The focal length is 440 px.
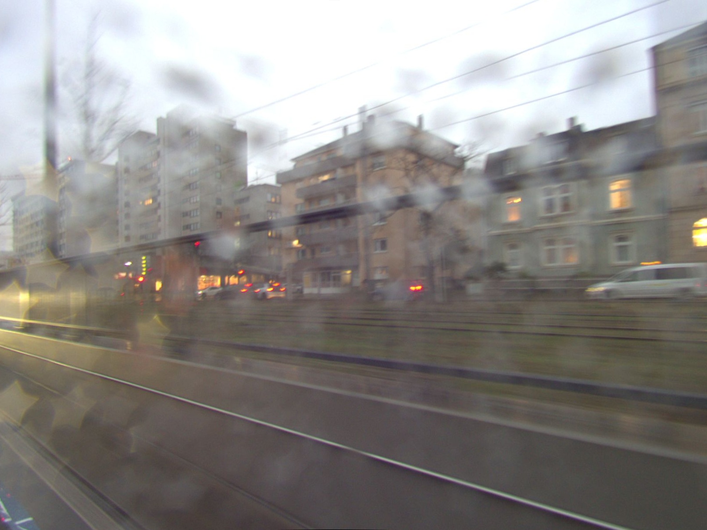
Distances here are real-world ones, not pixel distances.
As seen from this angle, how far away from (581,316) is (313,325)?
20.6ft

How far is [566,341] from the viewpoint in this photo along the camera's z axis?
6365 millimetres

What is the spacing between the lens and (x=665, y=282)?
21.0 m

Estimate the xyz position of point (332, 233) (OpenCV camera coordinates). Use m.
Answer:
(-2.25, -3.35, 48.48)

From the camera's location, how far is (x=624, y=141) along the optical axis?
1717 millimetres

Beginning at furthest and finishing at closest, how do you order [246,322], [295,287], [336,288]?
[295,287] → [336,288] → [246,322]

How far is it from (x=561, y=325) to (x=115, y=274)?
3027 inches

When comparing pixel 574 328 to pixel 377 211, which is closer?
pixel 574 328

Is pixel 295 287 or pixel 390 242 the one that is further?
pixel 295 287

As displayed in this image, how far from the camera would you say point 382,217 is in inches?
1502

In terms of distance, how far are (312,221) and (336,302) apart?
96.4 feet

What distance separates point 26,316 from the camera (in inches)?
268

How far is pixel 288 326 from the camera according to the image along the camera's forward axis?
10.2 meters

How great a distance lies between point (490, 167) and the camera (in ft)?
6.46

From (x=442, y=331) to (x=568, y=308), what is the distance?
25.1ft

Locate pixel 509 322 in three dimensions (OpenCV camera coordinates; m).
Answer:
(3.37, 1.20, 9.65)

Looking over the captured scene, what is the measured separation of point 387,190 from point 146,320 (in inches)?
1292

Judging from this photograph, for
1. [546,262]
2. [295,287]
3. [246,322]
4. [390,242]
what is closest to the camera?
[246,322]

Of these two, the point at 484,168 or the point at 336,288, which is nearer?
the point at 484,168

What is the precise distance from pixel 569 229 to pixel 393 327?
28.7m

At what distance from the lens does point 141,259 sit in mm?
64614

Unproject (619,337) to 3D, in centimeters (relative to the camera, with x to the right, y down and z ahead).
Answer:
(394, 105, 668)

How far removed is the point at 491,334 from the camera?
7654mm
